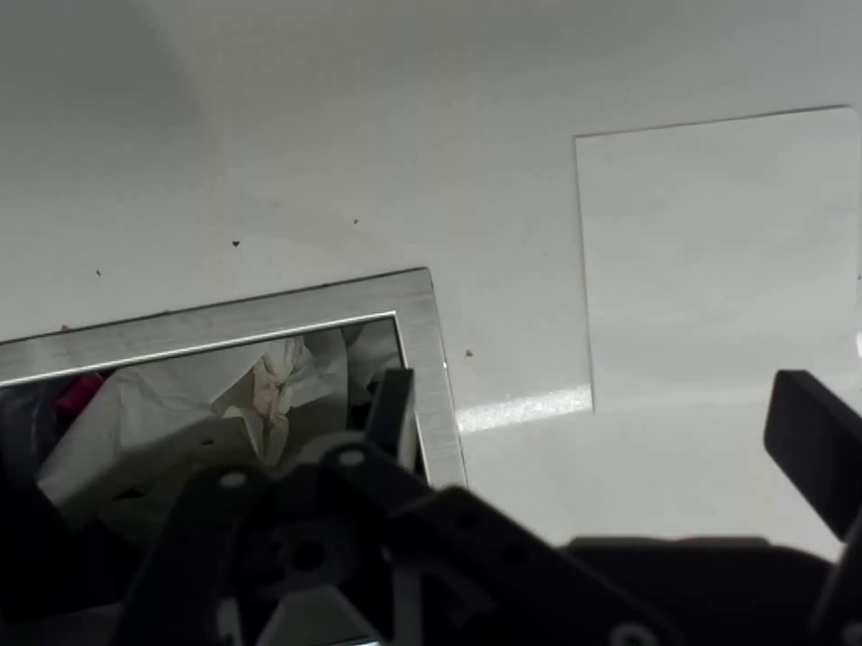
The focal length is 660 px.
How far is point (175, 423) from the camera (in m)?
0.50
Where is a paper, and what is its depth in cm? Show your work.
Position in the image: (723, 200)
Edges: (716, 123), (737, 402)
Size in the image = sqrt((737 - 716)**2 + (402 - 123)**2) = 280 px
True size ~ 12.4 cm
Distance from the camera = focal length * true size / size in the image = 660 * 12.4 / 280 = 29.2 cm
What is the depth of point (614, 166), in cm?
27.1
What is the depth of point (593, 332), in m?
0.29
